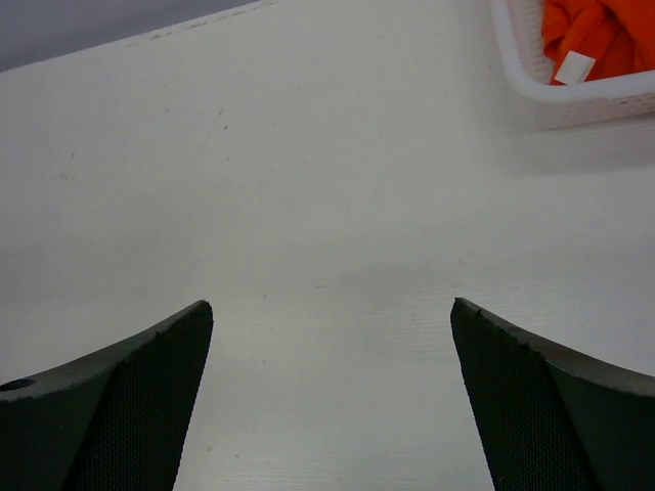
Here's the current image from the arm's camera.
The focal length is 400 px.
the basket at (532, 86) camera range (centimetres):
30.1
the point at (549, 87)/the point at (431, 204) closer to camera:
point at (549, 87)
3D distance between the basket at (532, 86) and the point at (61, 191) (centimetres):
60.2
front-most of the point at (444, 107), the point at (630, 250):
point at (630, 250)
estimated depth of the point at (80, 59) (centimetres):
64.8
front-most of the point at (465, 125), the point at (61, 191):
point at (465, 125)
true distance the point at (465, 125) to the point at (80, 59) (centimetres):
62.5
